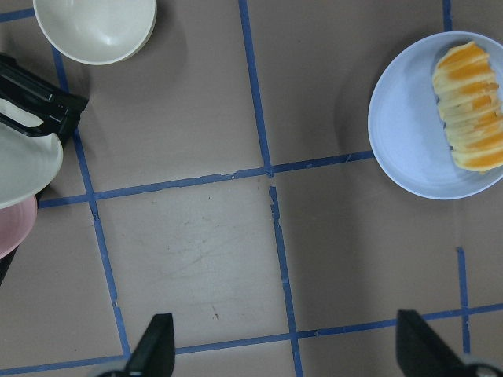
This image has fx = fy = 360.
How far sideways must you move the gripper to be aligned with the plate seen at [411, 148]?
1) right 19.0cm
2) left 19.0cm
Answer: 1) right 19.0cm
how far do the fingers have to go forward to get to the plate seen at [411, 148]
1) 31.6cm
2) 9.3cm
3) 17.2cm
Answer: 1) 31.6cm
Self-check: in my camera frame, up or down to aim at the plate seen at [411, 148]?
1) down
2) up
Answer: 2) up
